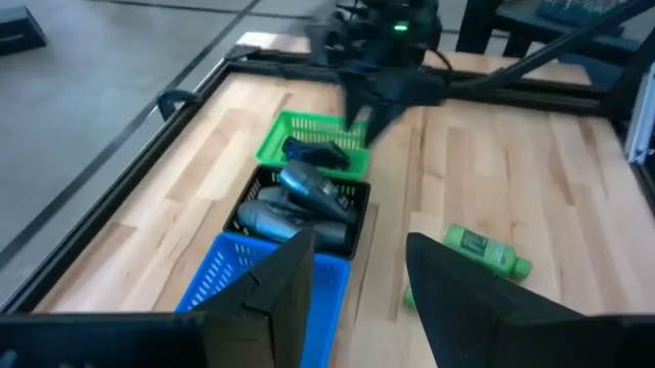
Operator: Which is closer to where the photo was taken from, the spot at <192, 175> or the spot at <630, 50>?
Robot: the spot at <192, 175>
Operator: Check which of the spot at <587, 33> and the spot at <581, 340> is farther from the camera.
Robot: That's the spot at <587, 33>.
Operator: Is the spot at <273, 143> less than 770 mm away from where the picture was taken? Reply YES or NO.
Robot: YES
